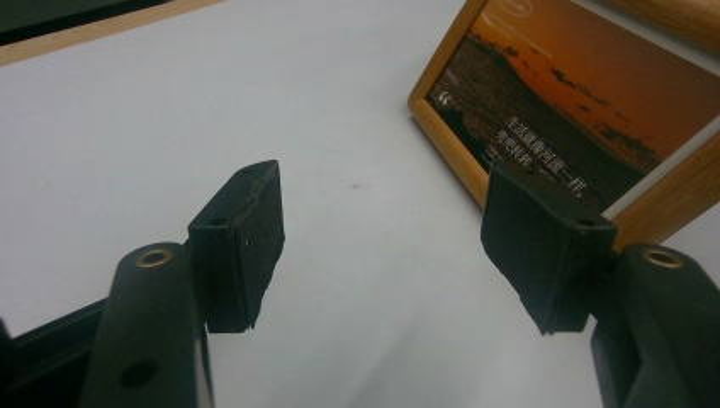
Question: Do you think the point at (420, 56) or the point at (461, 99) is closer to the camera?
Answer: point at (461, 99)

Question: Which is closest to the camera between the point at (646, 109) and the point at (284, 106)?
Answer: point at (646, 109)

Question: How far is the point at (612, 262) away from the point at (685, 128)? (Unit: centimetres)
Answer: 11.0

Question: By what amount is the point at (685, 128) deeper than the point at (612, 262)? (Unit: centimetres)
Answer: 6.8

Question: Depth reading at the point at (406, 228)? (Unit: centimetres)
Answer: 20.1

